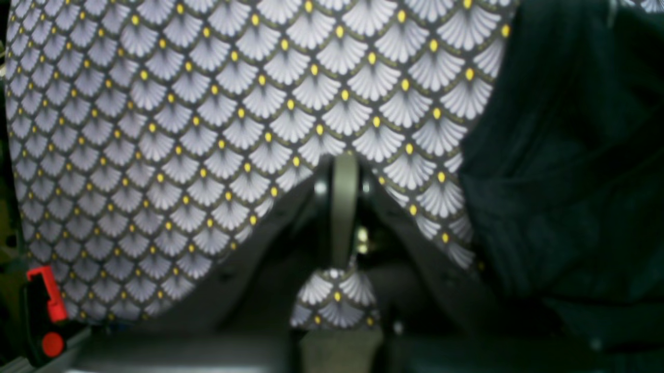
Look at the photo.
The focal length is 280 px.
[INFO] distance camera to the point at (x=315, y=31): 19 cm.
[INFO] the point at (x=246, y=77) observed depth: 20 cm.
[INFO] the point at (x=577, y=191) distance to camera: 15 cm.
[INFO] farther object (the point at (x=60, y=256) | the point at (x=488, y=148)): The point at (x=60, y=256).
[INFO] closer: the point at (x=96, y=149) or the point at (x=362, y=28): The point at (x=362, y=28).
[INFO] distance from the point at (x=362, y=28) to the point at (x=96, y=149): 24 cm.
